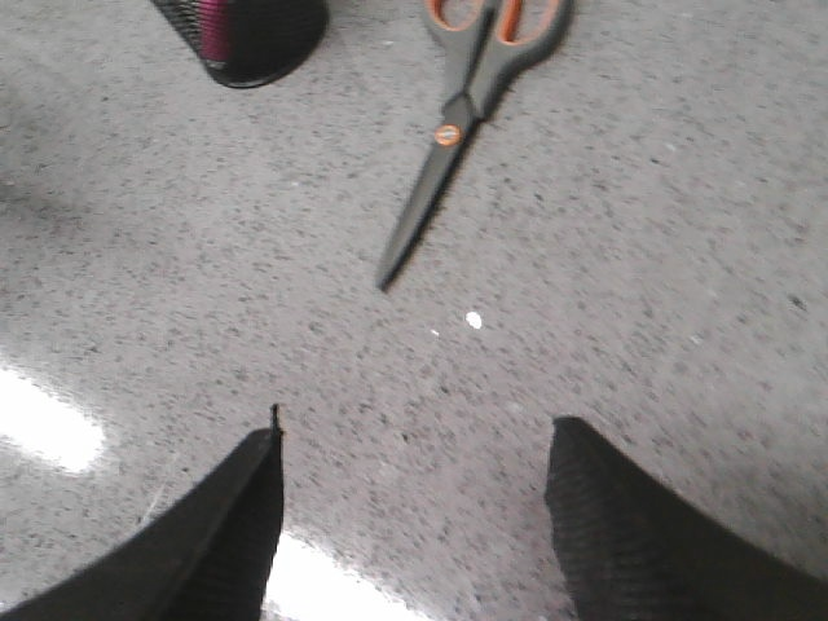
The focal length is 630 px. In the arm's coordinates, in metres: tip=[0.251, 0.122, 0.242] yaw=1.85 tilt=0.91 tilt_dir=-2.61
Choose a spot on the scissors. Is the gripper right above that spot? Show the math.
Scissors: at (487, 54)
Going straight down, the gripper lands at: (536, 552)
Gap right in the picture ≈ 0.006 m, after correcting for the viewing angle (in raw pixels, the point is left of the landing spot)
Gap up in the picture ≈ 0.223 m
Picture right, in the arm's axes = (cos(yaw), sin(yaw)) = (cos(1.85), sin(1.85)) = (-0.276, 0.961)
Picture up, in the arm's axes = (-sin(yaw), cos(yaw)) = (-0.961, -0.276)
Move = gap right × picture right + gap up × picture up = 0.006 × (-0.276, 0.961) + 0.223 × (-0.961, -0.276) = (-0.216, -0.056) m
Target = tip + move = (0.251, 0.122) + (-0.216, -0.056) = (0.035, 0.066) m
Distance to move = √((-0.216)² + (-0.056)²) = 0.223 m
Lined up (within 0.02 m)? 0.223 ≥ 0.02, so no
